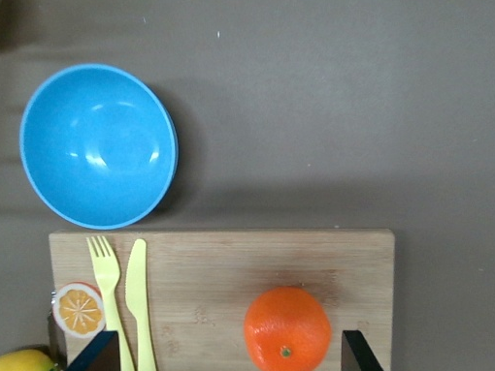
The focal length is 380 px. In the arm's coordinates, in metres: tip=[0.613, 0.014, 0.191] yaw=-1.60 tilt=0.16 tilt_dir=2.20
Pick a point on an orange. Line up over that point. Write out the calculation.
Orange: pixel (287, 330)
Spot straight below the gripper: (271, 223)
Gap right in the image ≈ 0.018 m
Gap up in the image ≈ -0.072 m
Image right, in the arm's axes = (cos(yaw), sin(yaw)) = (cos(-1.60), sin(-1.60)) = (-0.029, -1.000)
Image up, in the arm's axes = (-sin(yaw), cos(yaw)) = (1.000, -0.029)
Move = gap right × image right + gap up × image up = 0.018 × (-0.029, -1.000) + (-0.072) × (1.000, -0.029) = (-0.073, -0.016) m
Target = tip + move = (0.613, 0.014) + (-0.073, -0.016) = (0.540, -0.002) m
Distance to move = √((-0.073)² + (-0.016)²) = 0.075 m
Lined up before the move (within 0.02 m)? 0.075 ≥ 0.02, so no
